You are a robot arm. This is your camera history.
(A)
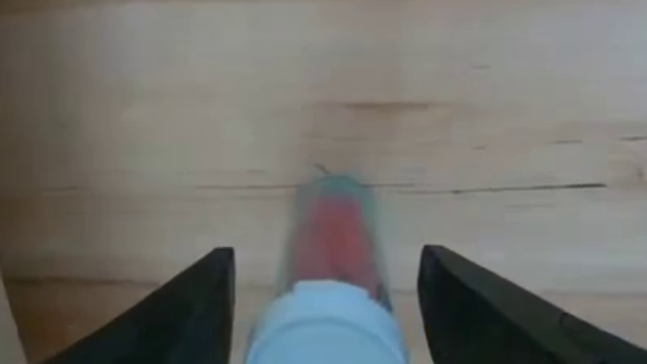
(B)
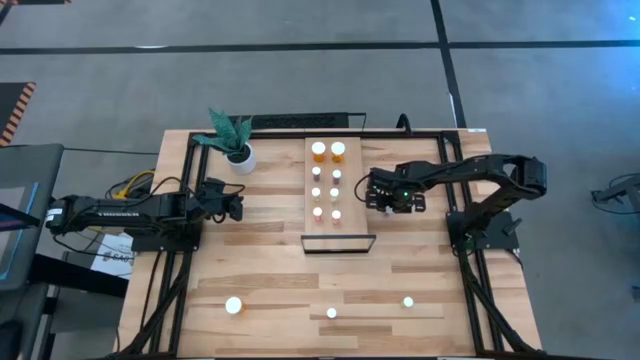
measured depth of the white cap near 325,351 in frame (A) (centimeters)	8.8
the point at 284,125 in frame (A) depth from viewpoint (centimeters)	13.1
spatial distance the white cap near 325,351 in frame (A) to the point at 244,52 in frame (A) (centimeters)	7.3
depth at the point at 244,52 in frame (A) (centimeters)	12.5
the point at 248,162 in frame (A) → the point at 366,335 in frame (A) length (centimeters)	6.3
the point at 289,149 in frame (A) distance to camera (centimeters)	13.4
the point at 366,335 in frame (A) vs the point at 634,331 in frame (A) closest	point at 366,335 in frame (A)
